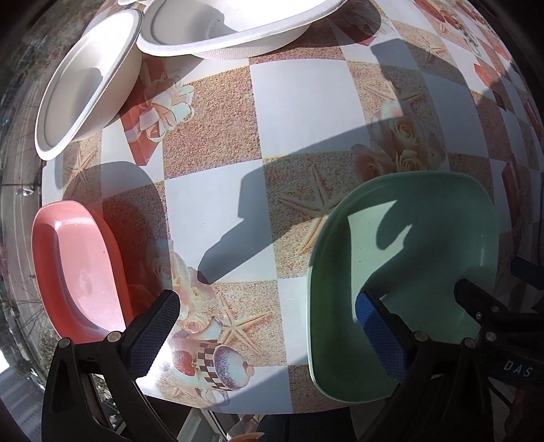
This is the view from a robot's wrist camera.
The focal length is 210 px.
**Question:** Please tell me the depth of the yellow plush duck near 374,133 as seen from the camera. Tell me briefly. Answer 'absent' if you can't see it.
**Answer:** absent

**Question:** Point to the tablecloth, then give the depth in inches. Answer 'absent' if you can't see it.
**Answer:** 306,101, 4.5 inches

**Question:** Is a green plate in the frame?
**Answer:** Yes

